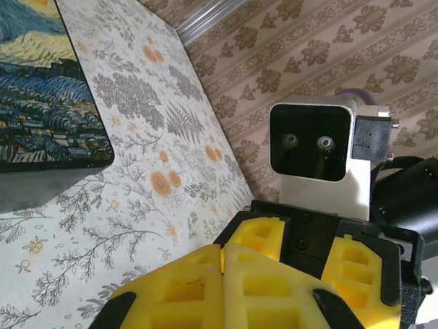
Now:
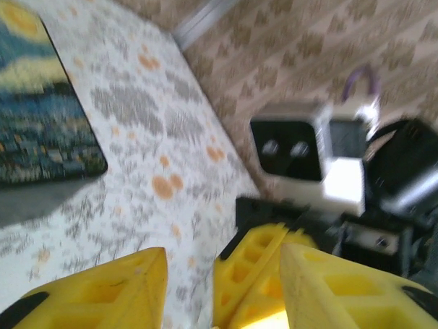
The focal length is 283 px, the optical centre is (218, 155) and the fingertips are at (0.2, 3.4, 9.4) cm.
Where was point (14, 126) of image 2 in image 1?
[18, 103]
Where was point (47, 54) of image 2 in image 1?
[56, 30]
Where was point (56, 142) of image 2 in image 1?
[62, 125]
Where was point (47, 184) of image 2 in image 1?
[50, 170]
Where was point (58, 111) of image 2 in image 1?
[65, 92]
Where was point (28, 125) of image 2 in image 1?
[34, 104]
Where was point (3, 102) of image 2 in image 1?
[8, 75]
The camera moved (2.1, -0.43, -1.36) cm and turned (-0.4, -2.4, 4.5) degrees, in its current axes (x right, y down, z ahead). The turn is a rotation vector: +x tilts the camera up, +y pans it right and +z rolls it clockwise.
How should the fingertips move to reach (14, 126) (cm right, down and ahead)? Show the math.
Same point in image 1: (18, 103)
Lens distortion: small
With the camera's turn undone = (18, 103) rotated by (0.4, 2.4, -4.5) degrees = (32, 117)
Shift in x = 32 - 14 = 18 px
Pixels from centre = 32 - 218 = -186 px
Depth = (focal length * move right - pixels from centre * move ahead) / shift = (283 * 2.1 - (-186) * (-1.36)) / 18 = (594.3 - 252.96) / 18 = 341.34 / 18 = 19.0 cm
Right of the camera ≈ -14.0 cm
Down from the camera ≈ -2.0 cm
From the fingertips = (right, down, depth) - fingertips = (-14.0, -2.0, 19.0) - (0.2, 3.4, 9.4) = (-14.2, -5.4, 9.6) cm
Between the fingers? no
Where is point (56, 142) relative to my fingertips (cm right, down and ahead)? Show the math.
Same point in image 1: (62, 125)
Lens distortion: small
With the camera's turn undone = (62, 125) rotated by (0.4, 2.4, -4.5) degrees = (75, 135)
Shift in x = 75 - 56 = 19 px
Pixels from centre = 75 - 218 = -143 px
Depth = (focal length * move right - pixels from centre * move ahead) / shift = (283 * 2.1 - (-143) * (-1.36)) / 19 = (594.3 - 194.48) / 19 = 399.82 / 19 = 21.0 cm
Right of the camera = (x - centre x) * depth / focal length = (56 - 218) * 21.0 / 283 = -12.0 cm
Down from the camera = (y - centre y) * depth / focal length = (142 - 155) * 21.0 / 283 = -1.0 cm
From the fingertips = (right, down, depth) - fingertips = (-12.0, -1.0, 21.0) - (0.2, 3.4, 9.4) = (-12.2, -4.4, 11.6) cm
Between the fingers? no
